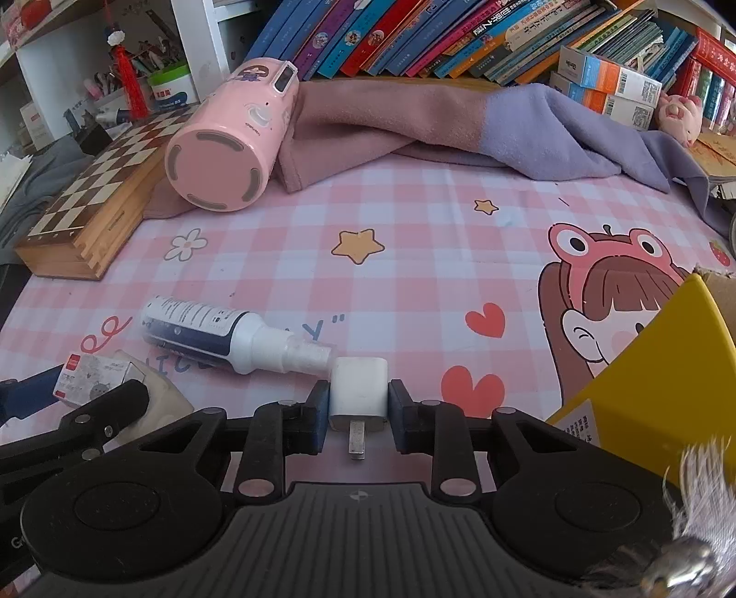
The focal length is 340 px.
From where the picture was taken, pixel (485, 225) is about 24.4 cm away.
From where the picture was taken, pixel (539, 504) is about 4.8 cm away.
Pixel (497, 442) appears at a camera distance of 8.2 cm.
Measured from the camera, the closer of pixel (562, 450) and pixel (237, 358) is pixel (562, 450).
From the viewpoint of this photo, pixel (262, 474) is 6.0 cm away.
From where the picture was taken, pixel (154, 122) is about 35.5 cm away.
